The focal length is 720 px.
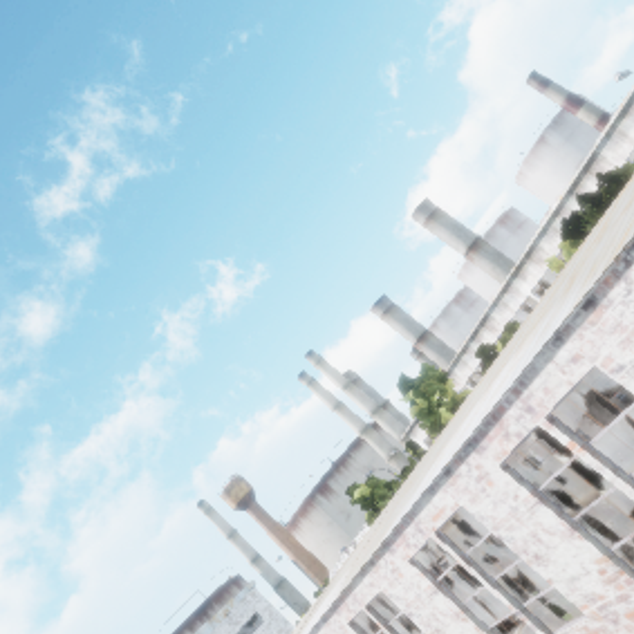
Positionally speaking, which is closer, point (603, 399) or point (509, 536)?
point (509, 536)

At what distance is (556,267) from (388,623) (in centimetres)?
1689

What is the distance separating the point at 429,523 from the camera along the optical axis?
16993 mm

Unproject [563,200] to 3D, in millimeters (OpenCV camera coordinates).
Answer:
(16934, -8311, 49218)

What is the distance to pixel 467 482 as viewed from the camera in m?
15.1

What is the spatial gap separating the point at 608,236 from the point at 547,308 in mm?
2972

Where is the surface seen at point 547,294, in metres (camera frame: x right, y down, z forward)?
(5.55, -0.65, 17.45)

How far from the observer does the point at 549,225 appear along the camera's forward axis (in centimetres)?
5111

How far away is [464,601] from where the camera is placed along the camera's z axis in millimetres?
18184

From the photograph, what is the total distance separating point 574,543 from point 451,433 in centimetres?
578

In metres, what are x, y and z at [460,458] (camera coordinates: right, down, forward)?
(2.86, 2.72, 14.78)

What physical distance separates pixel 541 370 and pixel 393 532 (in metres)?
7.98

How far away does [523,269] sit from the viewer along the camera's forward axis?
55.0 metres

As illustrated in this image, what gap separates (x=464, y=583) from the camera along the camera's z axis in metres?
41.0

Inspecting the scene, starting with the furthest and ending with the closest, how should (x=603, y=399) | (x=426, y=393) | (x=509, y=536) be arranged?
(x=426, y=393) > (x=603, y=399) > (x=509, y=536)

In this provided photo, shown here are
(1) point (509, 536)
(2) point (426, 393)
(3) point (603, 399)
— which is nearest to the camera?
(1) point (509, 536)

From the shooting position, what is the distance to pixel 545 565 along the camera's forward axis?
588 inches

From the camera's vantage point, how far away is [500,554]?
3340cm

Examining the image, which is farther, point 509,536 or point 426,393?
point 426,393

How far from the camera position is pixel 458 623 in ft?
61.6

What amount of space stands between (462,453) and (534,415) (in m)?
2.38

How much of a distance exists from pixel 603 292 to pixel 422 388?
109ft
